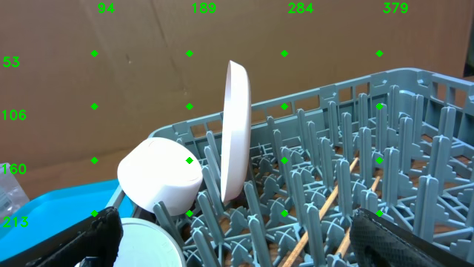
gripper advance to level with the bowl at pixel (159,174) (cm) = 19
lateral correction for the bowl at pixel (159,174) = left
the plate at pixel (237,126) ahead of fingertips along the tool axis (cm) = 15
